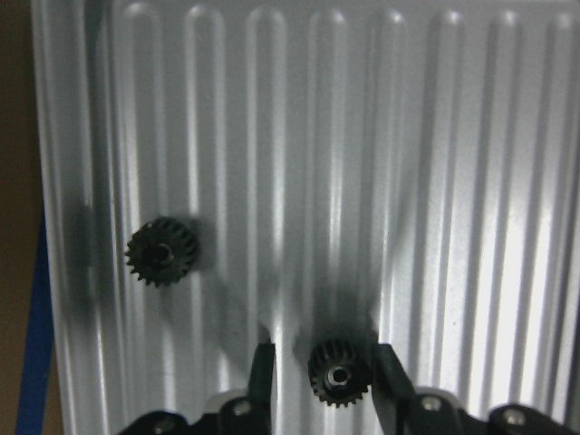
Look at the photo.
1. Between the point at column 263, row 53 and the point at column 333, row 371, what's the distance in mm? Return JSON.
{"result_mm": 111}
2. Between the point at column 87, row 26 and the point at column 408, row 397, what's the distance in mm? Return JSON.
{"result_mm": 151}
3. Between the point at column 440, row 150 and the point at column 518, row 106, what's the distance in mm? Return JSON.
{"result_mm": 31}
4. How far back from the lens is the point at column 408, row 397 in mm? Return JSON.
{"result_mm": 118}
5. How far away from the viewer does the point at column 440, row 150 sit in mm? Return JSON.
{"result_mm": 147}
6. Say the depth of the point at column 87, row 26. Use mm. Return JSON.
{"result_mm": 136}
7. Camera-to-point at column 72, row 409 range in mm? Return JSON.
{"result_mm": 151}
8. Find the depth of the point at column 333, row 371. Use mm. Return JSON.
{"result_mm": 147}
